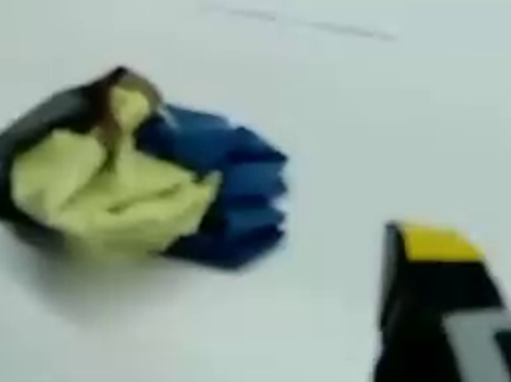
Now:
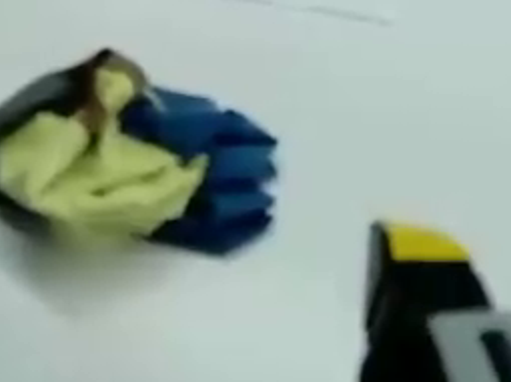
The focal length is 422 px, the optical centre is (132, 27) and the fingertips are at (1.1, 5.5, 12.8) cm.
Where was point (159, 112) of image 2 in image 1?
[172, 129]
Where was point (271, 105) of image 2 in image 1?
[280, 120]
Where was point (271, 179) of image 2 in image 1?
[282, 194]
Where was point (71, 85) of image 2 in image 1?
[86, 102]
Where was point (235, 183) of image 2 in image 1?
[247, 199]
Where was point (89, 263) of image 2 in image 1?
[103, 277]
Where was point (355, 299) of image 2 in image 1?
[369, 300]
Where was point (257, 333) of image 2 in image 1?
[270, 344]
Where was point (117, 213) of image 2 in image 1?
[133, 229]
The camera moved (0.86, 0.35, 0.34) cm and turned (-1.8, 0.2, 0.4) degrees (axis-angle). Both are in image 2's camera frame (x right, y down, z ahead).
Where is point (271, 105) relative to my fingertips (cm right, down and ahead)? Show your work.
Same point in image 1: (280, 120)
Lens distortion: too large to triangulate
Estimated depth: about 35.8 cm
Right of the camera: about 12.4 cm
Down from the camera: about 6.9 cm
Offset = (right, down, depth) - fingertips = (12.4, 6.9, 35.8) - (1.1, 5.5, 12.8) = (11.3, 1.4, 23.0) cm
Between the fingers? no
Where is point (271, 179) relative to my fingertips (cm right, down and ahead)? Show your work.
Same point in image 1: (282, 194)
Lens distortion: too large to triangulate
Estimated depth: about 27.5 cm
Right of the camera: about 9.9 cm
Down from the camera: about 10.8 cm
Offset = (right, down, depth) - fingertips = (9.9, 10.8, 27.5) - (1.1, 5.5, 12.8) = (8.8, 5.3, 14.7) cm
Between the fingers? no
